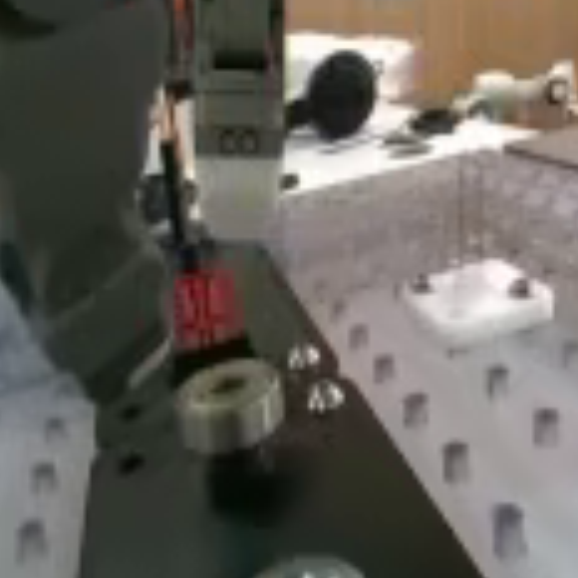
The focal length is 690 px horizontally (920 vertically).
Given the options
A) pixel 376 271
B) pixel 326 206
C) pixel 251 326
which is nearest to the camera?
pixel 251 326

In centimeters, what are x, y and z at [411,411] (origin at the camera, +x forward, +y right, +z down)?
(18.2, 3.2, 2.4)

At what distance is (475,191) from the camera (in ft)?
1.188

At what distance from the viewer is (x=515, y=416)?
17.0cm

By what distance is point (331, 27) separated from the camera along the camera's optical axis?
2.496 metres

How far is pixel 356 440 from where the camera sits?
15.7 cm

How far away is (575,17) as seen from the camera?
2831 mm

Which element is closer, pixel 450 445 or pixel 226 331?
pixel 450 445

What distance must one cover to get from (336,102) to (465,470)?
891 mm

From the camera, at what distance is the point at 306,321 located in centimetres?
22.6

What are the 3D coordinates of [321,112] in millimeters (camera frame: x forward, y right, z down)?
(1018, 49, -202)

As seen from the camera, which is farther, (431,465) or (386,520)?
(431,465)

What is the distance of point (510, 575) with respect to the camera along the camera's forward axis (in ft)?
0.413

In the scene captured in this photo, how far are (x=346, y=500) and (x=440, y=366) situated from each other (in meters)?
0.069

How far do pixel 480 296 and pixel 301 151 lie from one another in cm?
78.4

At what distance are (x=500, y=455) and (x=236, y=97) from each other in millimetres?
85

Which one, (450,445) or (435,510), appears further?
(450,445)

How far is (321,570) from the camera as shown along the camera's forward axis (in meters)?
0.094

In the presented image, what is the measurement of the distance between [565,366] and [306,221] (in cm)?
20.0

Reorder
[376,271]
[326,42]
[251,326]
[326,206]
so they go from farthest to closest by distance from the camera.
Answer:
[326,42] > [326,206] > [376,271] > [251,326]

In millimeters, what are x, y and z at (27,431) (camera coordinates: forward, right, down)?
(219, -80, 32)

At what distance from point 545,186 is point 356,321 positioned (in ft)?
0.526

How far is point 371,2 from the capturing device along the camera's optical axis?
2530mm
